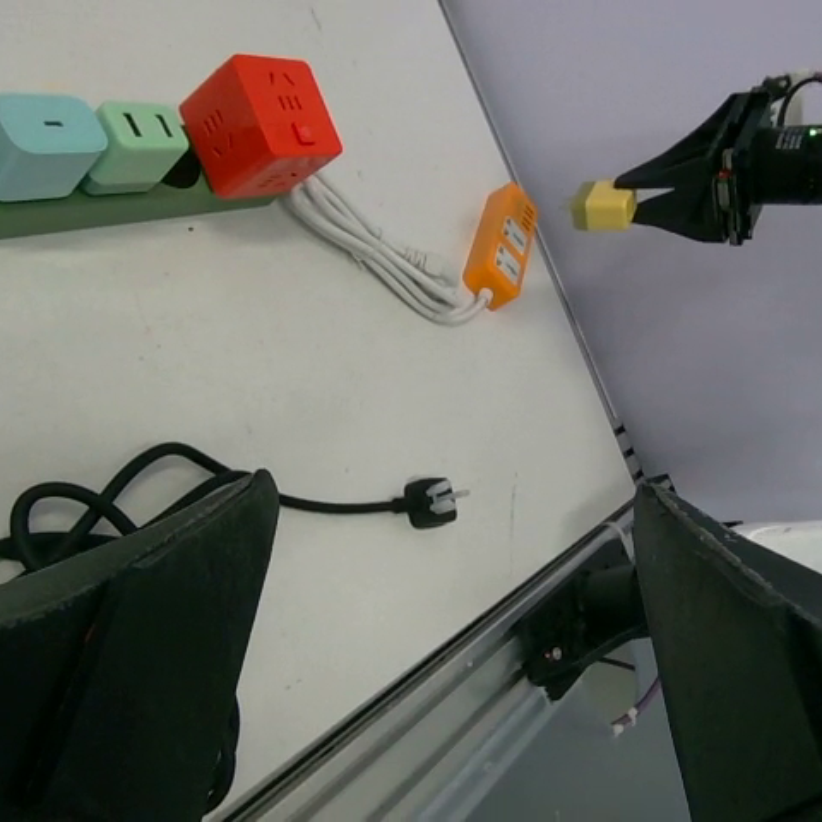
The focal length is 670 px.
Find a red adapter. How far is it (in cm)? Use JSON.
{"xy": [261, 127], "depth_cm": 36.7}
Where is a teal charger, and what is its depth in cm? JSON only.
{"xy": [35, 144], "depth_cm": 28.2}
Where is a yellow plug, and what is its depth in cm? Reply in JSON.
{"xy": [603, 206], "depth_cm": 52.7}
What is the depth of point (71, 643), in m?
0.073
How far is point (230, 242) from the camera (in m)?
0.440
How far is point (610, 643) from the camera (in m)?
0.521
